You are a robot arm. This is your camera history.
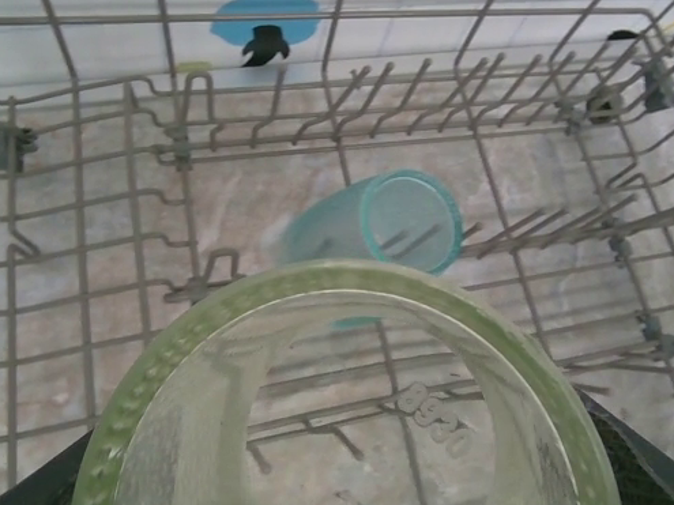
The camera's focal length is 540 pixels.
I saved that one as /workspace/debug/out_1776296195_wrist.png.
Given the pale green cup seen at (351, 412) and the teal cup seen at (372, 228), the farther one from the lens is the pale green cup.
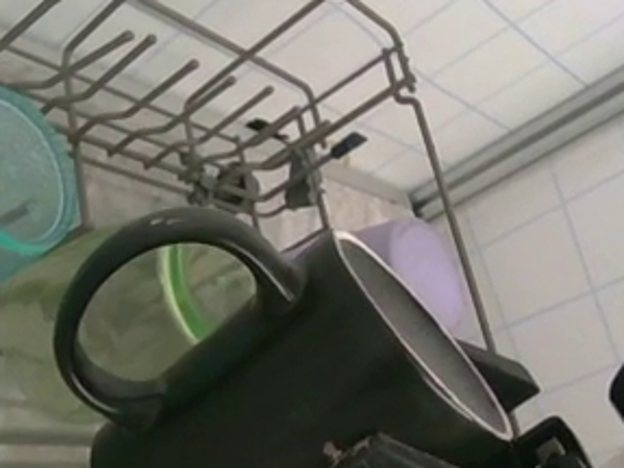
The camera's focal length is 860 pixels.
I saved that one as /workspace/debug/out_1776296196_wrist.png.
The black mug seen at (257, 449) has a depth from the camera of 217 millimetres.
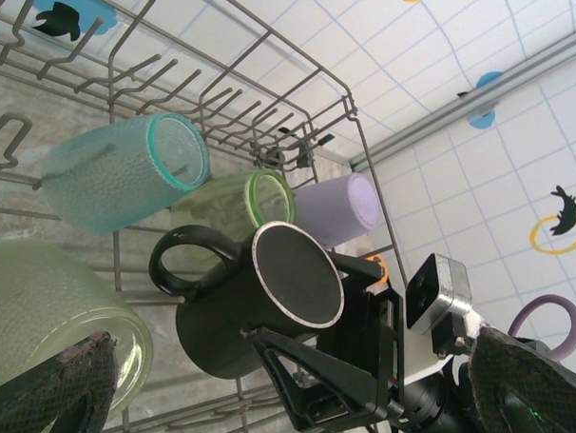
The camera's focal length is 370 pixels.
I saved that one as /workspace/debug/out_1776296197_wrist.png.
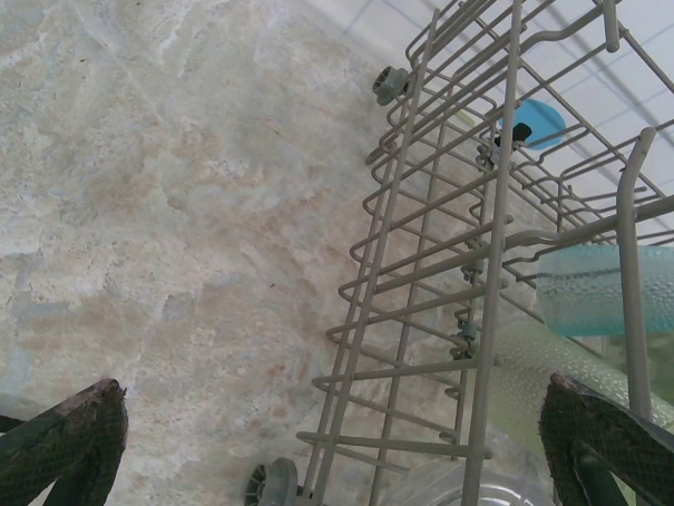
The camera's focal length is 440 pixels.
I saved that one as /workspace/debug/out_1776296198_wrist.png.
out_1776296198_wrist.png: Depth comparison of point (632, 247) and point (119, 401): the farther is point (632, 247).
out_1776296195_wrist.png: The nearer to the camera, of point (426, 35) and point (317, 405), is point (317, 405).
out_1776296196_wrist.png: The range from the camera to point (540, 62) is 745 millimetres.
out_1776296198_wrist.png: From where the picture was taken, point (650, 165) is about 524 millimetres away.
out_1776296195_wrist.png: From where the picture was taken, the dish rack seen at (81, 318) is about 345 millimetres away.
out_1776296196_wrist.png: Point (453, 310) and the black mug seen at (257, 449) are 196 millimetres apart.
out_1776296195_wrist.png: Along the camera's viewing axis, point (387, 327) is 377 millimetres out.
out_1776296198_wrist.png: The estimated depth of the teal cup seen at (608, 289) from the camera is 322 millimetres.
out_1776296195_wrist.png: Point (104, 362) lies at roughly 337 millimetres from the camera.
